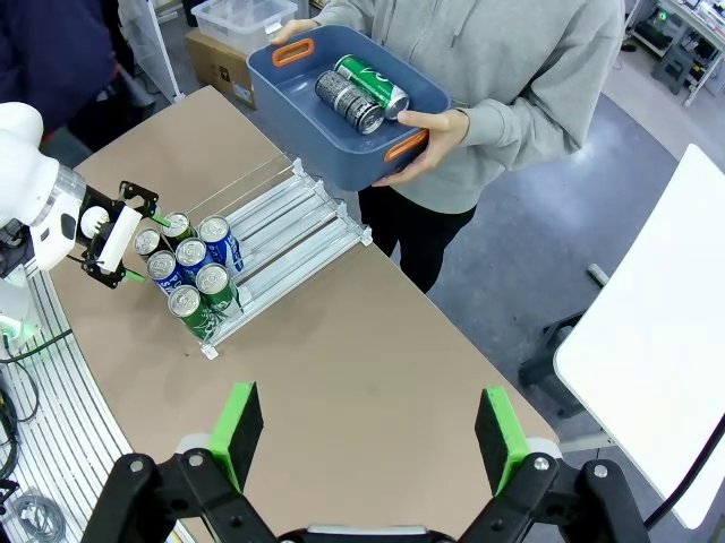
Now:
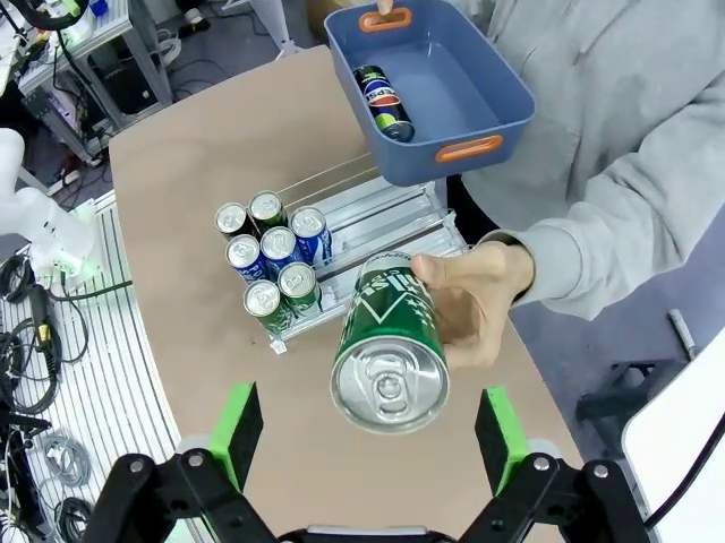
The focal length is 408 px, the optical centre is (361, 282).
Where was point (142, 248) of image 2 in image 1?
[73, 293]
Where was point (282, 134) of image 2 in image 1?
[182, 168]
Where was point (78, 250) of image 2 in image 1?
[16, 312]
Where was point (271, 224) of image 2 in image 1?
[182, 238]
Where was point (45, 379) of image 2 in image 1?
[6, 443]
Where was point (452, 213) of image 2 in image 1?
[342, 203]
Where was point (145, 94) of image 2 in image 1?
hidden
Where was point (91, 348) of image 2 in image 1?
[43, 403]
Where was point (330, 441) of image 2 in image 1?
[276, 428]
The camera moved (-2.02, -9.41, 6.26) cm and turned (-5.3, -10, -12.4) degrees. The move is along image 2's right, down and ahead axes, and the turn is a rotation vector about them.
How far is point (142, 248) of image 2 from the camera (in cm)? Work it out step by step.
Same point in image 1: (73, 293)
Lens distortion: too large to triangulate
Estimated depth ≈ 73.3 cm
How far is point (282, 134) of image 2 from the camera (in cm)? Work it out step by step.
Same point in image 1: (182, 168)
Lens distortion: too large to triangulate
Estimated depth ≈ 80.8 cm
